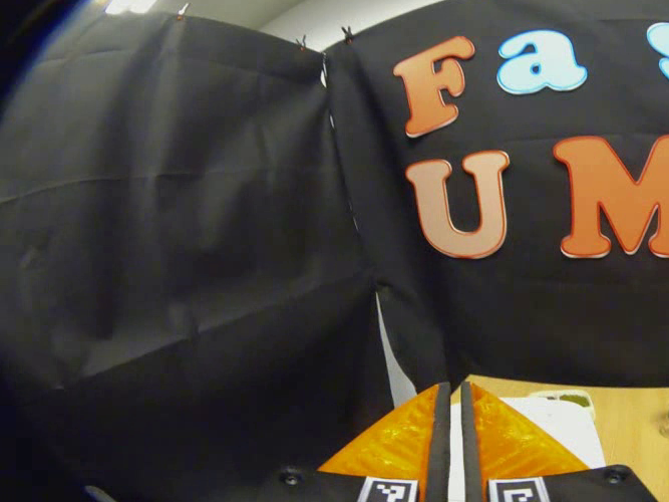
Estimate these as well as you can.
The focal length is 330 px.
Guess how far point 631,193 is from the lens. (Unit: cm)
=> 44.9 centimetres
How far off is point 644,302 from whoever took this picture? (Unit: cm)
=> 45.6 centimetres
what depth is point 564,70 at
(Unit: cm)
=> 51.8 centimetres
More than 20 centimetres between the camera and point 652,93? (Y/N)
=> Y
